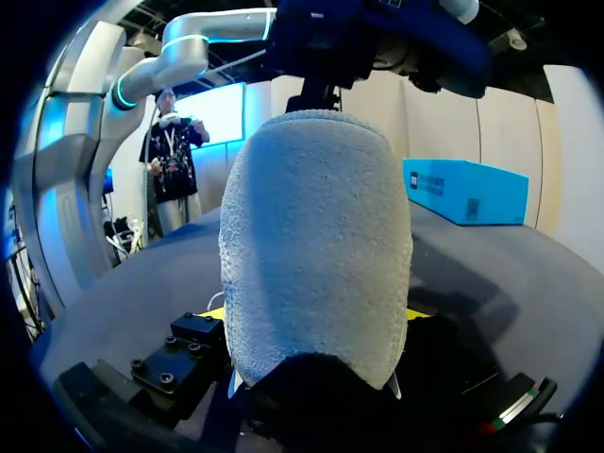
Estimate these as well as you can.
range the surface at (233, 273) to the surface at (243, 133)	2.05 m
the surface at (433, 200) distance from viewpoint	0.45 m
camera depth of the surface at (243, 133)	1.71 m
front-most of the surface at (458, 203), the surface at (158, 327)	the surface at (158, 327)
